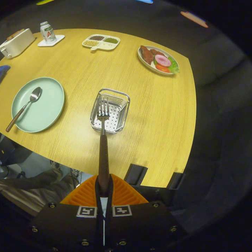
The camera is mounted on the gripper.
Judging from the image, how far is the spoon near (25, 107) from the fork near (103, 154)? [cm]
~31.8 centimetres.
Along the viewing direction, how far away is the spoon near (25, 107)? [cm]
~25.1 centimetres.
Tell me the distance from the viewpoint to the spot at (189, 152). [cm]
~37.2 centimetres.
Which is farther out, the fork near (103, 154) or the table near (155, 122)?
The table.
I want to know how far the spot at (42, 164) is from the camera. [cm]
~89.9 centimetres.
Let me know the depth of the plate near (46, 112). [cm]
~28.2 centimetres.
What depth does the camera see the spot at (46, 111) at? [cm]
~28.2 centimetres.
